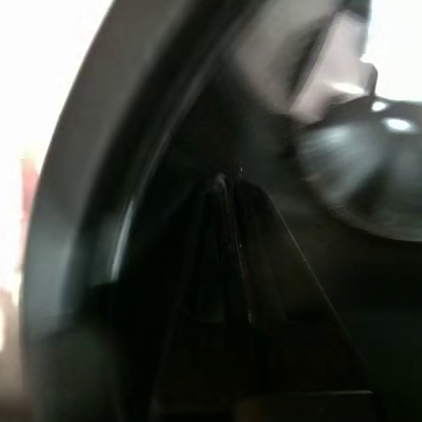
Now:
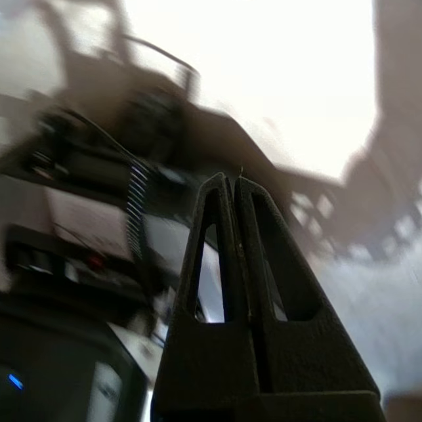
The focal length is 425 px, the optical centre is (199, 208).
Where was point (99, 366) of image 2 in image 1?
out of view
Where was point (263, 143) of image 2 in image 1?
out of view
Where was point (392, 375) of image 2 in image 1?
out of view
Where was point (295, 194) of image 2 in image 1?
out of view
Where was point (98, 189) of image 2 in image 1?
out of view
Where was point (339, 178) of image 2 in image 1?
out of view
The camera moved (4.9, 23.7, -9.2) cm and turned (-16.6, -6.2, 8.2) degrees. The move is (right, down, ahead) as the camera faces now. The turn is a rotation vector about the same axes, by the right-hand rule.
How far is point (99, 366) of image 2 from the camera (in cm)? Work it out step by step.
Match in image 1: out of view, so can't triangulate
Estimated depth: about 36.5 cm
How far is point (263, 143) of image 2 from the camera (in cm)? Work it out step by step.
Match in image 1: out of view, so can't triangulate
Estimated depth: about 65.0 cm
